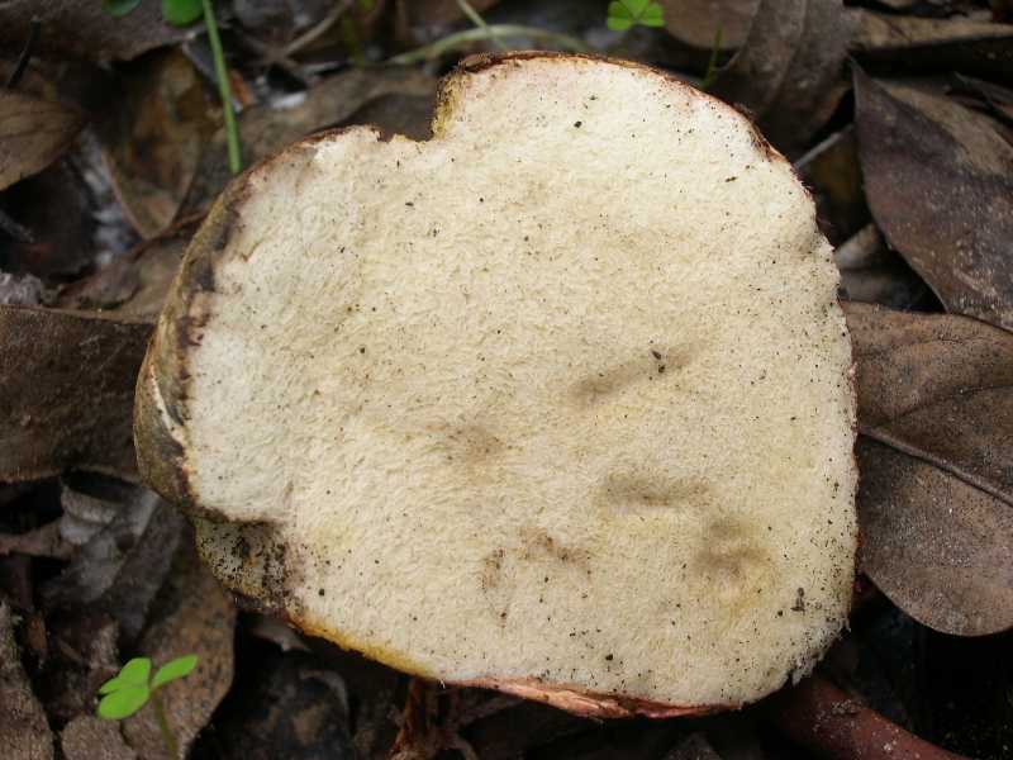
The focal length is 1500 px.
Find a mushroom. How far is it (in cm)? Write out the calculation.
Location: (526, 393)
Opposite edges: (171, 302), (855, 484)
Apparent size = √((855 - 171)² + (484 - 302)²) = 708 px
Actual size ≈ 9.8 cm
Depth = focal length × actual size / apparent size = 1500 × 9.8 / 708 = 20.8 cm
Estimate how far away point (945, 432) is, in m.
0.229
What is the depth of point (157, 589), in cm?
23.9
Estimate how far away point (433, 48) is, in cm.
26.9
